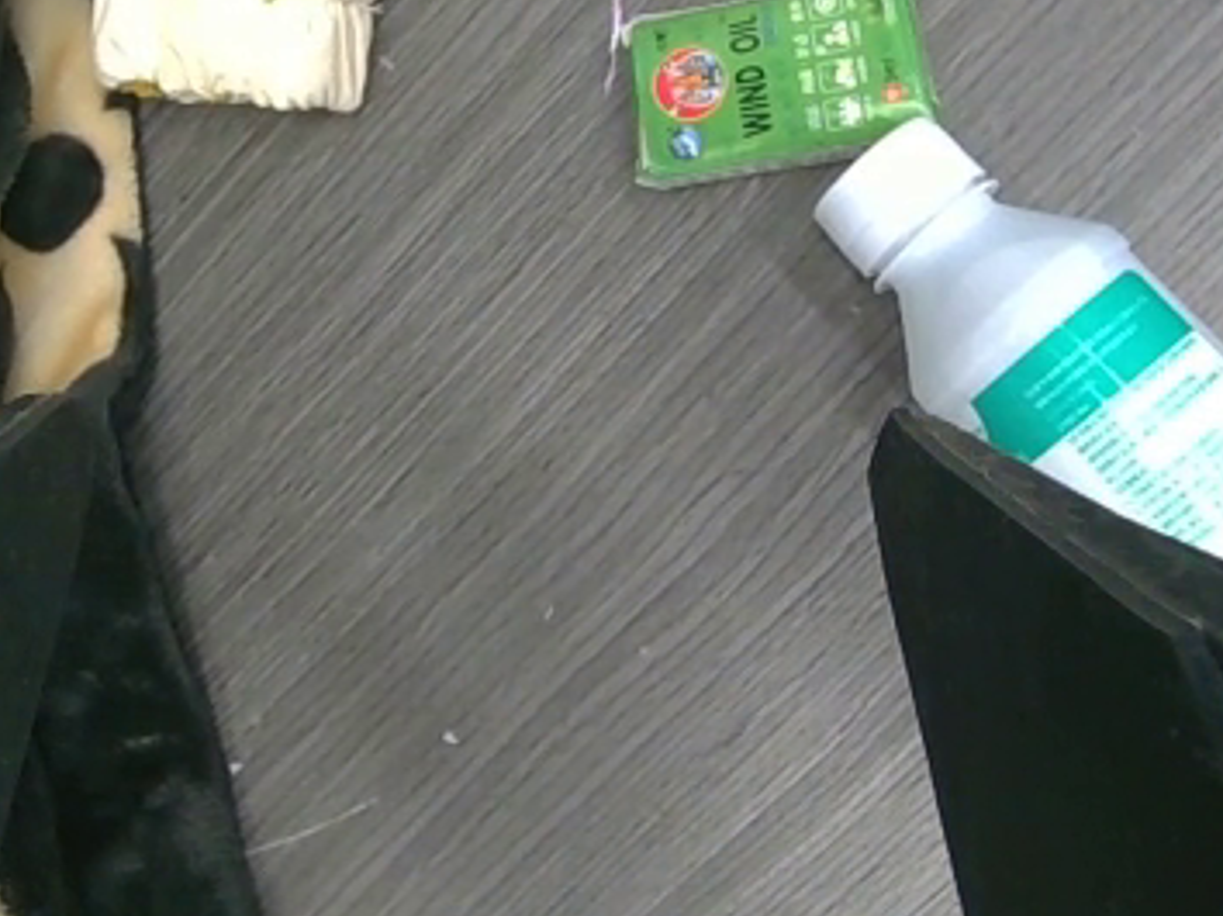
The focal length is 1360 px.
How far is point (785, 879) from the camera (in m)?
0.272
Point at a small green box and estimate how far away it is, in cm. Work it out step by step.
Position in the image: (796, 77)
Opposite edges: (637, 110), (924, 48)
Size in the image = √((924 − 637)² + (110 − 48)²) = 294 px
Physical size ≈ 5.8 cm
Distance = focal length × physical size / size in the image = 1360 × 5.8 / 294 = 26.8 cm
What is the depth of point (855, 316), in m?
0.279
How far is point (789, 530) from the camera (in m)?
0.279
